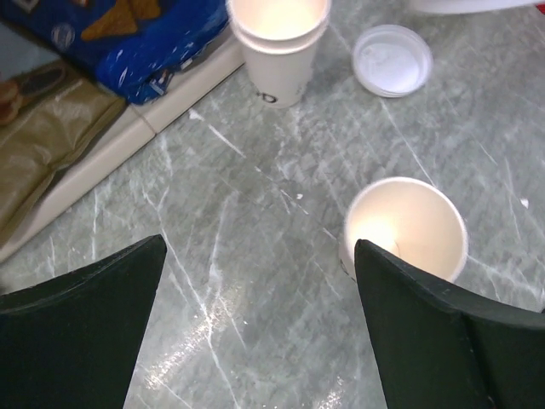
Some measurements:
### How should I move, left or right, to get my gripper in line with the cup at (400,213)?
(a) right
(b) left
a

### The gripper tips — how far from the white lid at (392,60)?
(a) 0.189m
(b) 0.101m
(c) 0.054m
(d) 0.354m
d

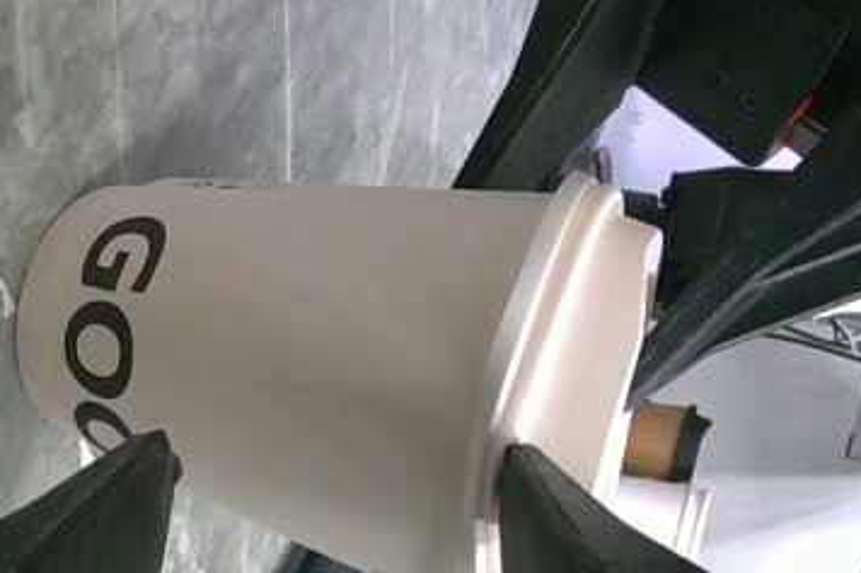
### The gripper tips — how far from the cup at (344,351)?
(a) 0.030m
(b) 0.045m
(c) 0.019m
c

